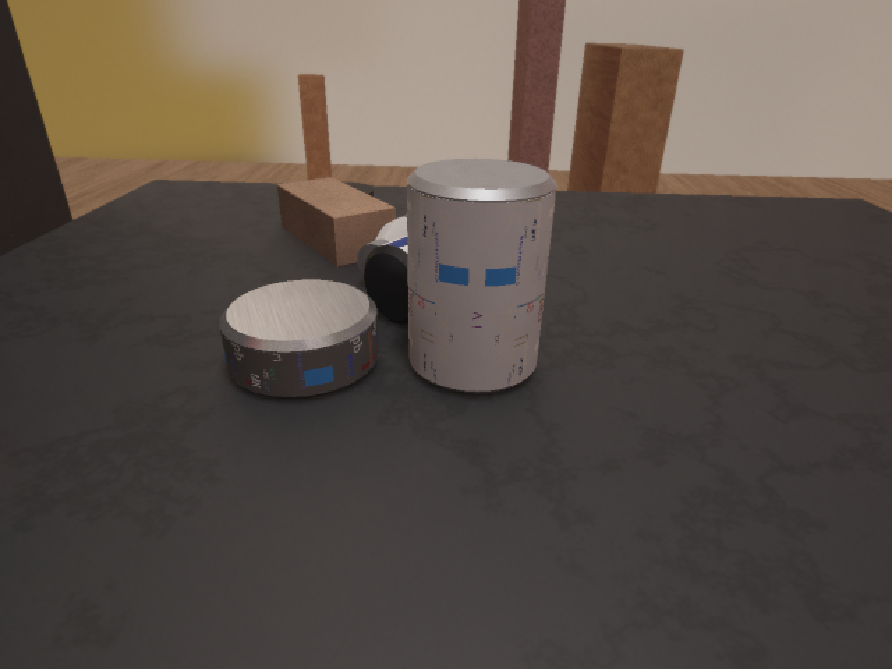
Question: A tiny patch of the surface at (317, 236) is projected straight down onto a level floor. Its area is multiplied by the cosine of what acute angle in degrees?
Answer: 90°

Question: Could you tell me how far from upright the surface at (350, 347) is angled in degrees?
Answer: 1°

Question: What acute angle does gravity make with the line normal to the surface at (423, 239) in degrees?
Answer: 90°

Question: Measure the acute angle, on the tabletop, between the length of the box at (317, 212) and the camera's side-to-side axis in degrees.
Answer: 55°

